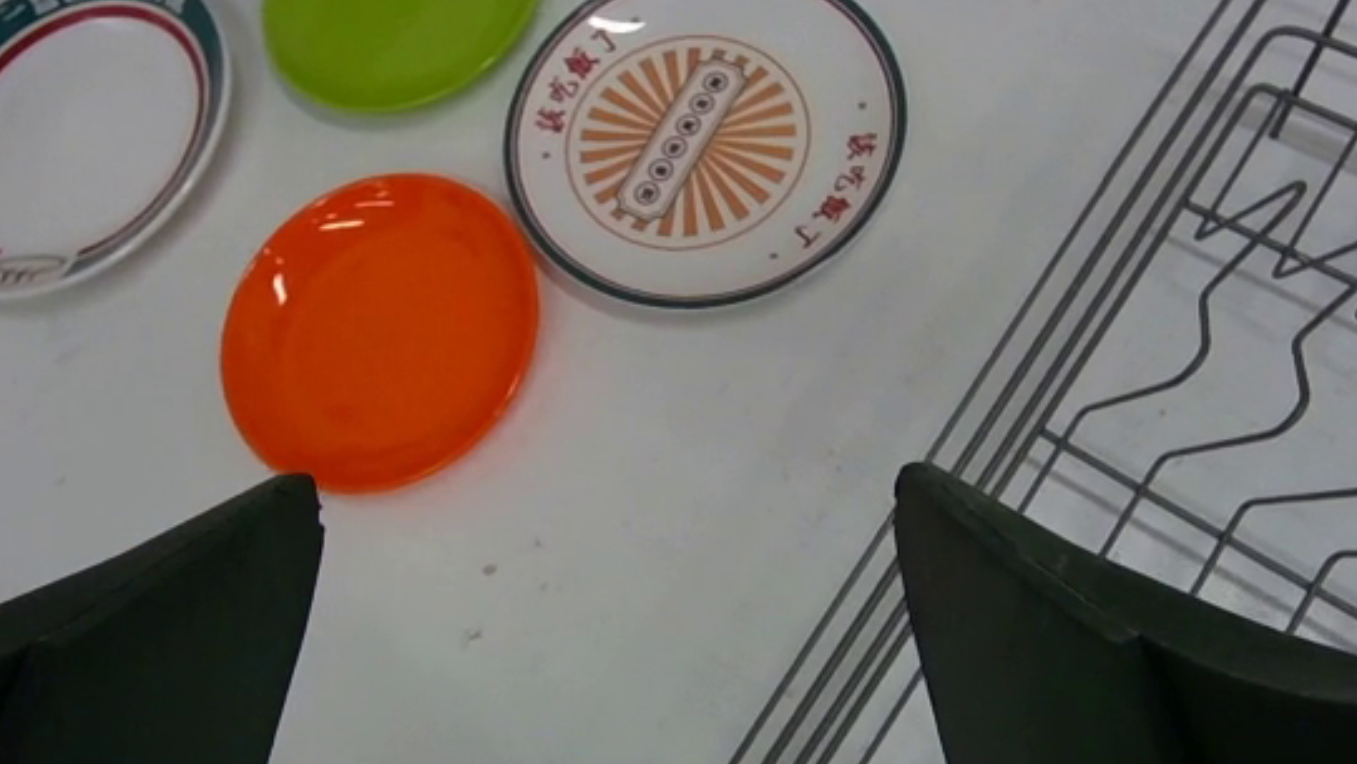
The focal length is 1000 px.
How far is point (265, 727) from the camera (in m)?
0.126
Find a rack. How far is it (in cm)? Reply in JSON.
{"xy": [1207, 403], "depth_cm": 37.3}
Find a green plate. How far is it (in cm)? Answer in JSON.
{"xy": [388, 16], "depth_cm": 51.3}
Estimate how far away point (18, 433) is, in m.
0.477
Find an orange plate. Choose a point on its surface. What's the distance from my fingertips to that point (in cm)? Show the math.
Where the fingertips would meet: pixel (605, 490), depth ~ 14.9 cm
Orange plate: pixel (388, 310), depth ~ 45.3 cm
Ahead = object depth - fingertip depth = 45.3 - 14.9 = 30.4 cm
Right of the fingertips ~ -11.0 cm
Down from the fingertips ~ -4.2 cm
Distance = sqrt(ahead**2 + right**2 + down**2) = sqrt(30.4**2 + (-11.0)**2 + (-4.2)**2) = 32.6 cm
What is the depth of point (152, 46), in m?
0.531
